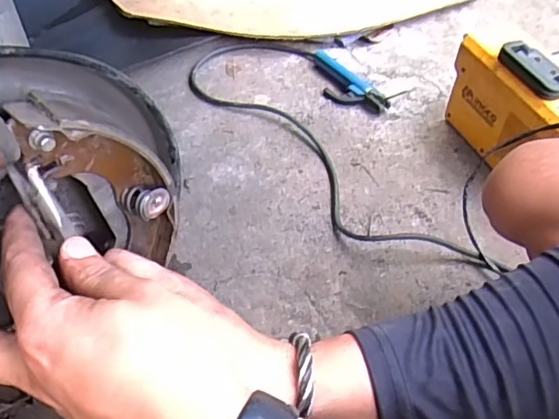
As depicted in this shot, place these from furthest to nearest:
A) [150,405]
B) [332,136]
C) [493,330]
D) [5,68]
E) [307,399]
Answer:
1. [332,136]
2. [493,330]
3. [307,399]
4. [5,68]
5. [150,405]

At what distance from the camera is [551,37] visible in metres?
1.23

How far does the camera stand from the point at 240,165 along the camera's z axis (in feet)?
3.32

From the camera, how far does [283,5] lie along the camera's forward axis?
4.064ft

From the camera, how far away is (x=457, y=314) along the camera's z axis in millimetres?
352

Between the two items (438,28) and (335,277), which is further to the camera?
(438,28)

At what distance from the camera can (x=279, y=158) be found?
102.5 centimetres

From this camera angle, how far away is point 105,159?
0.31 metres

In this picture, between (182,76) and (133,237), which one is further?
(182,76)

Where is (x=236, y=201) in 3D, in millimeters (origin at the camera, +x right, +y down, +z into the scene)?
(-73, -13, 965)

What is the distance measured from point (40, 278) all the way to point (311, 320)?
2.001 ft

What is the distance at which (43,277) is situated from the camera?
0.839 ft

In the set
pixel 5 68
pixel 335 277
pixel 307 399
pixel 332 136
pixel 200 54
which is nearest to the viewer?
pixel 5 68

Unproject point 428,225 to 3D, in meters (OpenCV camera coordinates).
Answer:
(0.247, 0.027, 0.935)

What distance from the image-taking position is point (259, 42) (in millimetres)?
1216

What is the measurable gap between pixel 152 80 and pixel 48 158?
0.90m

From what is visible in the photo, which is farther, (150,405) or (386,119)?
(386,119)

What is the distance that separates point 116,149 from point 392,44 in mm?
1016

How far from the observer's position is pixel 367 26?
120.6cm

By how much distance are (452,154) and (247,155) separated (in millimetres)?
376

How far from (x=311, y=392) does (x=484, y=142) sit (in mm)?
797

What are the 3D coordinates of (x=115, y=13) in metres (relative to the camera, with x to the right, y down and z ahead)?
(-0.363, -0.432, 1.248)

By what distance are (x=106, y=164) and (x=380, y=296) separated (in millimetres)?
622
